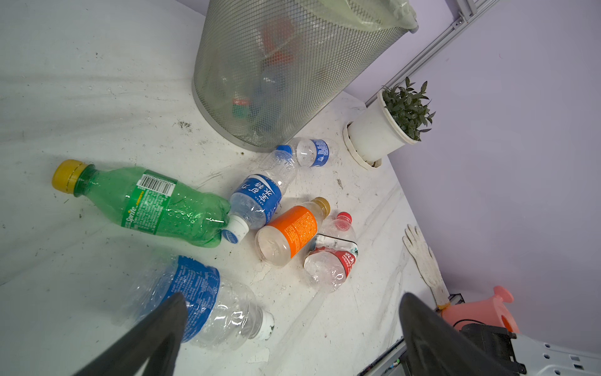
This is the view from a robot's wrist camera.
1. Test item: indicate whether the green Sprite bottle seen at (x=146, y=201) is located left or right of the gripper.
left
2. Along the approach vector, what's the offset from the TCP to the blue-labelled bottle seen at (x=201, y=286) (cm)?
8.3 centimetres
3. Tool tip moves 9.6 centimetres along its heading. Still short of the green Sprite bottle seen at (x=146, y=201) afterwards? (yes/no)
yes
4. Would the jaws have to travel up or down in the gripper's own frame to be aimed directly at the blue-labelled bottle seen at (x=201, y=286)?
down
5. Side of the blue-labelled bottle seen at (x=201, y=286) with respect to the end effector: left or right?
left
